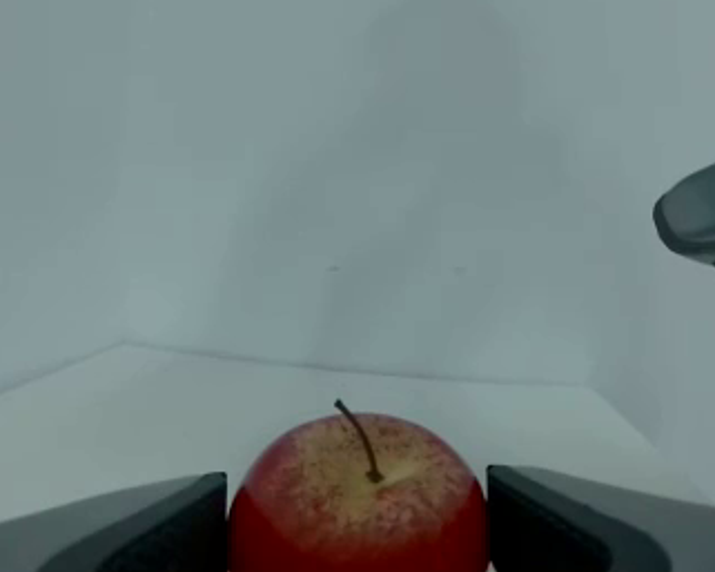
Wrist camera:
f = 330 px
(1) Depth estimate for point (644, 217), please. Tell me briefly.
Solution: Looks like 39.4 cm.
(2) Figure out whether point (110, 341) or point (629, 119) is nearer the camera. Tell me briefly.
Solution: Point (629, 119) is the nearer one.
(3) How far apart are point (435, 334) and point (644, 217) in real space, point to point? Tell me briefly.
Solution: Around 35.9 cm, point to point.
